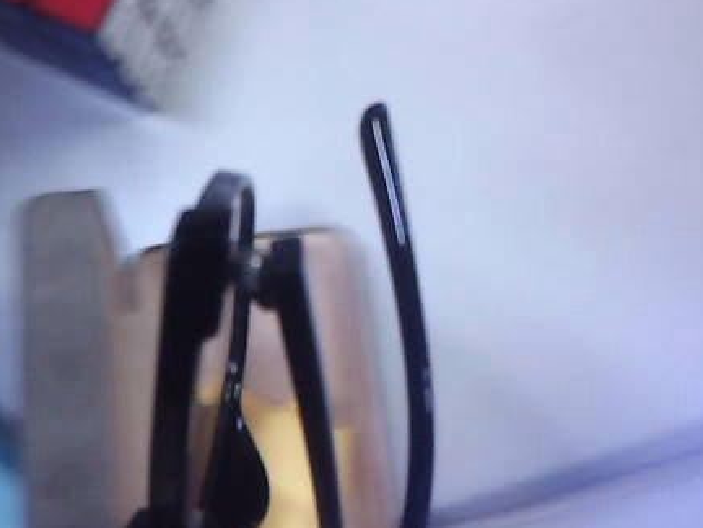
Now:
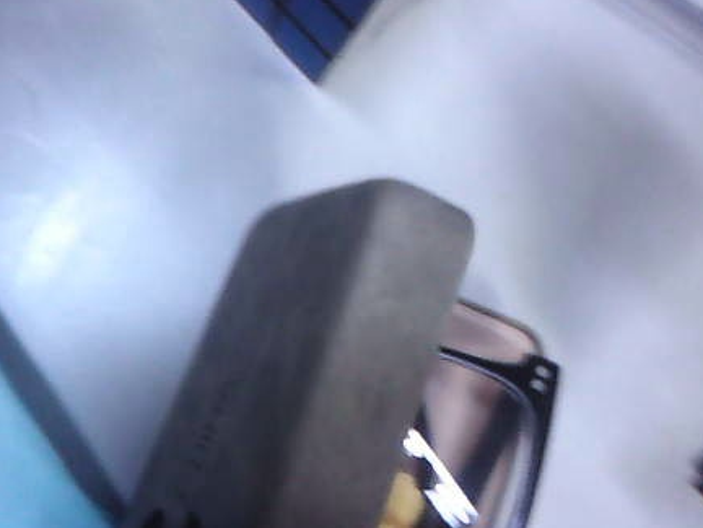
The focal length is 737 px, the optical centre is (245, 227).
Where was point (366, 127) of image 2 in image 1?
[202, 124]
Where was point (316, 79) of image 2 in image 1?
[150, 106]
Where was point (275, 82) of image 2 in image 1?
[117, 121]
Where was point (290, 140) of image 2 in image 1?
[145, 161]
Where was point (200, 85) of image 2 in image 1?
[61, 150]
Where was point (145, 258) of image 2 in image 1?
hidden
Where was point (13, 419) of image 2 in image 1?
out of view
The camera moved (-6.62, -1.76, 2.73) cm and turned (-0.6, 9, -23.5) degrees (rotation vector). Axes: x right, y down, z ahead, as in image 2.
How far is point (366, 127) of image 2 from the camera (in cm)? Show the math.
Same point in image 1: (202, 124)
Lens distortion: small
With the camera's turn undone = (202, 124) rotated by (0.6, -9, 23.5) degrees = (135, 82)
Parallax in x = 135 - 366 = -231 px
Pixels from centre = 135 - 245 = -110 px
Depth = (focal length * move right - pixels from centre * move ahead) / parallax = (737 * (-6.62) - (-110) * 2.73) / (-231) = (-4878.94 - (-300.3)) / (-231) = -4578.64 / (-231) = 19.8 cm
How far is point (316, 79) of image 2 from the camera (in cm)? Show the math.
Same point in image 1: (150, 106)
Lens distortion: small
With the camera's turn undone = (150, 106) rotated by (0.6, -9, 23.5) degrees = (92, 42)
Parallax in x = 92 - 316 = -224 px
Pixels from centre = 92 - 245 = -153 px
Depth = (focal length * move right - pixels from centre * move ahead) / parallax = (737 * (-6.62) - (-153) * 2.73) / (-224) = (-4878.94 - (-417.69)) / (-224) = -4461.25 / (-224) = 19.9 cm
